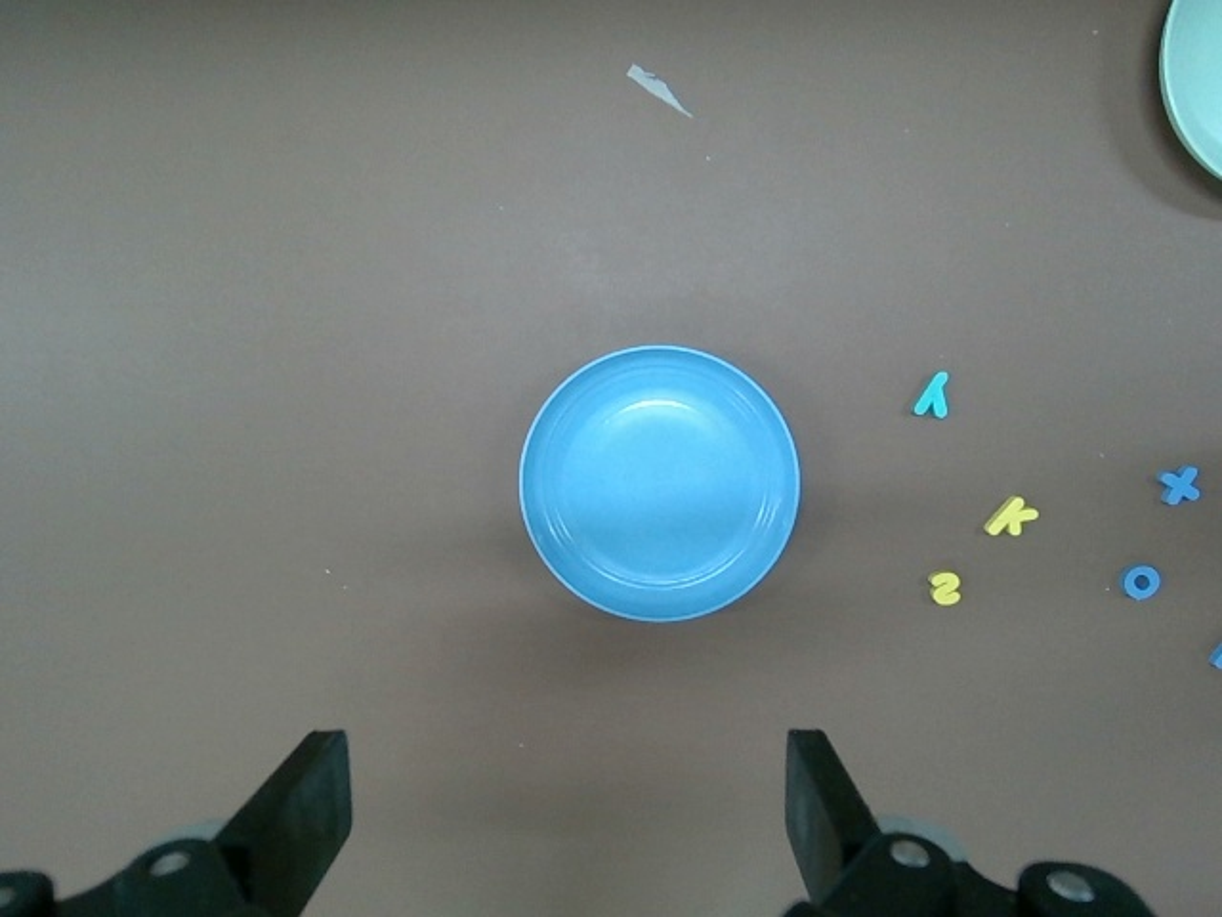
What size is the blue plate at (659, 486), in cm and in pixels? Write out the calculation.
Physical size ≈ 19.7 cm
Edges: (535, 545), (783, 421)
Size in the image = √((783 - 535)² + (545 - 421)²) = 277 px
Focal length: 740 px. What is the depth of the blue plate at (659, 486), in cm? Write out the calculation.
Distance = focal length × physical size / size in the image = 740 × 19.7 / 277 = 52.6 cm
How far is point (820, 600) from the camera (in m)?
0.553
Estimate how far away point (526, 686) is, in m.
0.574
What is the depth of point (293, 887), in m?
0.124
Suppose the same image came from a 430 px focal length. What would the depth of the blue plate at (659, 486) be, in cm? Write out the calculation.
Distance = focal length × physical size / size in the image = 430 × 19.7 / 277 = 30.6 cm
